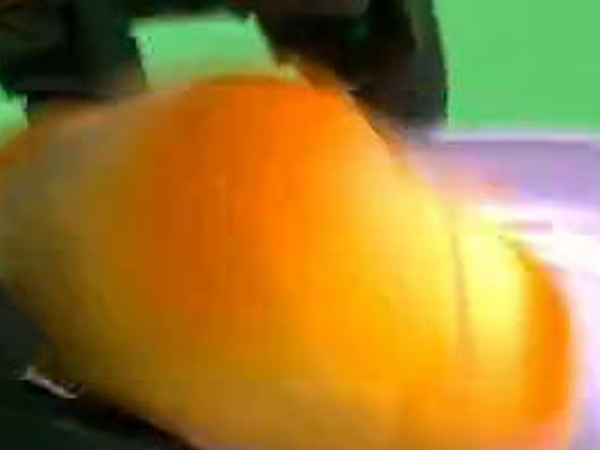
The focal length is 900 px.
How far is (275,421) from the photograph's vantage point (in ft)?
0.366

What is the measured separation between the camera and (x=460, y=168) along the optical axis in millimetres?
245

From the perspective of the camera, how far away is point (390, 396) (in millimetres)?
117

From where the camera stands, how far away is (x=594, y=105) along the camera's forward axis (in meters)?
0.298

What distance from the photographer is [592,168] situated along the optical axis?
227 mm

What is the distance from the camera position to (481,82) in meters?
0.327

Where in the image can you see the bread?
(286,277)

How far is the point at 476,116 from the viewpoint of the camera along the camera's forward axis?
30.5 centimetres

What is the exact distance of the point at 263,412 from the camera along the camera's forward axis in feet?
0.362

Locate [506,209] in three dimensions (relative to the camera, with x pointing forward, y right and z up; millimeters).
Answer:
(238, 54, 4)
